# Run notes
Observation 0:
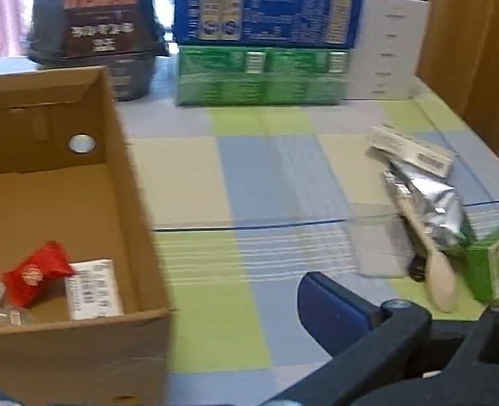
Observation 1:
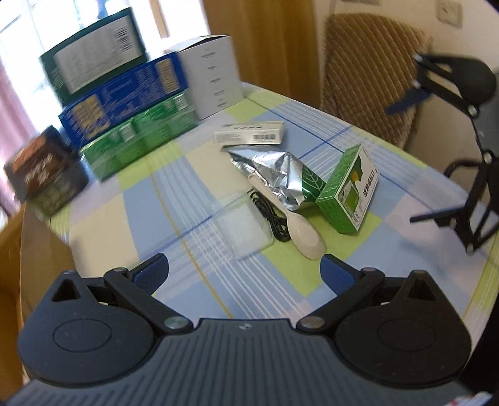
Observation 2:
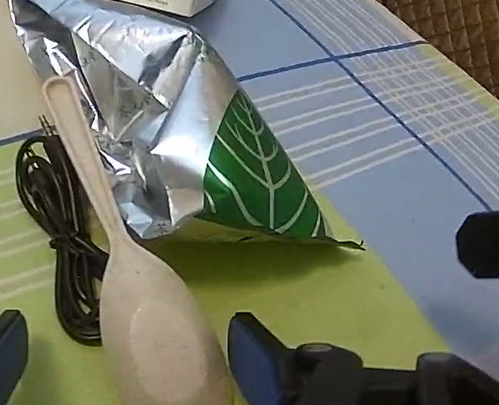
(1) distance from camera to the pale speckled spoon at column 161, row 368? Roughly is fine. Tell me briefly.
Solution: Maybe 15 centimetres.
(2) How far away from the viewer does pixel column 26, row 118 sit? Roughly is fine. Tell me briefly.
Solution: About 23 centimetres.
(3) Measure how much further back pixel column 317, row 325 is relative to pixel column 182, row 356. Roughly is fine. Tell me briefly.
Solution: Around 4 centimetres deeper.
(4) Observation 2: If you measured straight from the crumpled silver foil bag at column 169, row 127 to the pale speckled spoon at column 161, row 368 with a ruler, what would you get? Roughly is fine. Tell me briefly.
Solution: ~8 centimetres
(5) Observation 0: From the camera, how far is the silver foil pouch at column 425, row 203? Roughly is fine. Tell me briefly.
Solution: Maybe 52 centimetres.
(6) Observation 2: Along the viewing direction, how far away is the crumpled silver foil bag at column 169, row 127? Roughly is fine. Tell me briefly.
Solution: Roughly 19 centimetres from the viewpoint.
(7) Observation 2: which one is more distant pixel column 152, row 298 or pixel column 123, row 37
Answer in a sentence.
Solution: Pixel column 123, row 37 sits farther back.
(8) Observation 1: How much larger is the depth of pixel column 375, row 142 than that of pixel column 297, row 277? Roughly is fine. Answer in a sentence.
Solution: My estimate is 13 centimetres.
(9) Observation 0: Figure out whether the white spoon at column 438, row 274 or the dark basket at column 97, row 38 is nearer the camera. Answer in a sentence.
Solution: The white spoon is nearer.
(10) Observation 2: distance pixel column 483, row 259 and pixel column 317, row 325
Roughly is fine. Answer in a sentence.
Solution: I get 7 centimetres.
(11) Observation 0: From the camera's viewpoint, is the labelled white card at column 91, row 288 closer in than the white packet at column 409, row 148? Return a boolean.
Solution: True
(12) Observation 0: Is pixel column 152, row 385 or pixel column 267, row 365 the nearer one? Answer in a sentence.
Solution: Pixel column 152, row 385 is nearer.
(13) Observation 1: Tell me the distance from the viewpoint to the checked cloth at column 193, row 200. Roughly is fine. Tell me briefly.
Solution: Estimated at 35 centimetres.
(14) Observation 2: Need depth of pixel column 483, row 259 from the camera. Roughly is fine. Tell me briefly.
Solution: Roughly 14 centimetres.
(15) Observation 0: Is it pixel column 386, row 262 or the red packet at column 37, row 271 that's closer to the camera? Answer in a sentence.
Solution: The red packet at column 37, row 271 is nearer.
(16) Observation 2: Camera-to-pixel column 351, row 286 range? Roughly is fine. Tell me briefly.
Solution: 20 centimetres, roughly.
